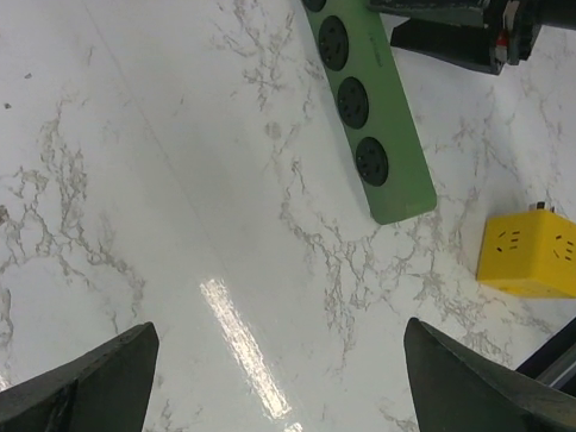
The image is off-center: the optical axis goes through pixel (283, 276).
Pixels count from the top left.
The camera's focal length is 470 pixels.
> Give the position of the green power strip in the camera frame (x right, y down, z forward), in cm.
(4.7, -17.1, 32.6)
